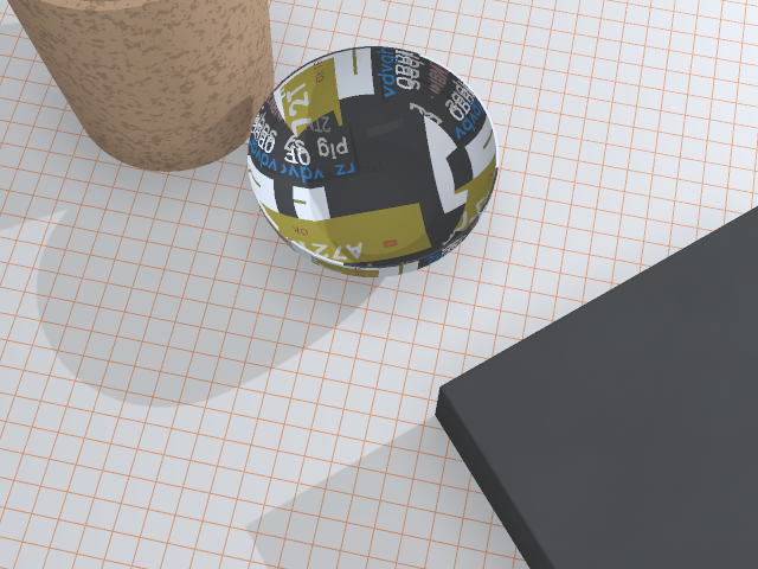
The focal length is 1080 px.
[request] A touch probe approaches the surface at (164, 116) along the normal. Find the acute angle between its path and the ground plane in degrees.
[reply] Around 3°
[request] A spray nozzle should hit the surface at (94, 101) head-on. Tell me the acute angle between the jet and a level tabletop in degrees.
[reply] Around 2°
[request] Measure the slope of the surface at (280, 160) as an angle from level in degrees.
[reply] Around 53°
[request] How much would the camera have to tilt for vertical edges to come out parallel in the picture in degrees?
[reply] Around 68°
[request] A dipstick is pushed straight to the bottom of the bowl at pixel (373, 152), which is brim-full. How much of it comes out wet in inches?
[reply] Around 2 in
